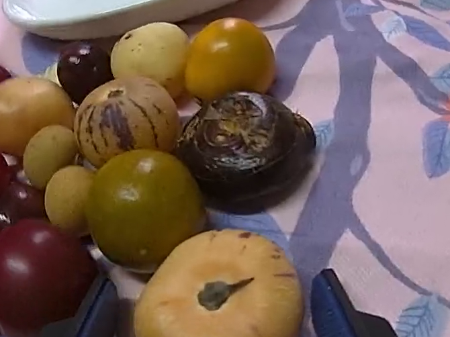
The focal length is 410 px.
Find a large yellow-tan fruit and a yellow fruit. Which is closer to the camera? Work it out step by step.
Large yellow-tan fruit: at (218, 315), depth ≈ 9.8 cm
Yellow fruit: at (229, 57), depth ≈ 16.0 cm
Compare the depths: 9.8 < 16.0
Closer: large yellow-tan fruit
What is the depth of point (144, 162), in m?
0.126
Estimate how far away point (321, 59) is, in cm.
18.6
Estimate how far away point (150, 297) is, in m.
0.107
